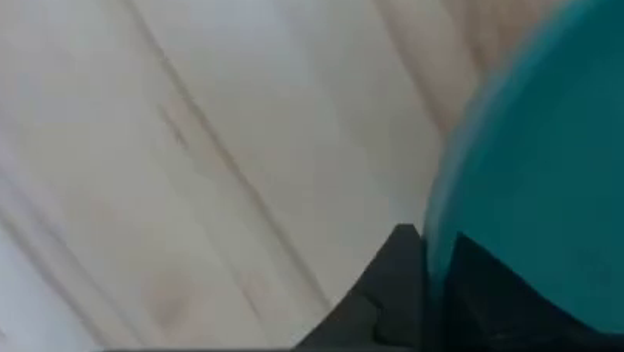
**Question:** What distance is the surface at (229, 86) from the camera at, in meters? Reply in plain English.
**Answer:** The distance from the camera to the surface at (229, 86) is 0.154 meters.

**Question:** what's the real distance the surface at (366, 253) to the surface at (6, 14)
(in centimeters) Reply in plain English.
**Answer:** The distance of the surface at (366, 253) from the surface at (6, 14) is about 12.7 centimeters.

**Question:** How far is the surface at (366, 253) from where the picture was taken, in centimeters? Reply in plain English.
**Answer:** The surface at (366, 253) lies at roughly 16.9 centimeters from the camera.

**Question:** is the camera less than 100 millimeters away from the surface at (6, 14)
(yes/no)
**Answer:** No.

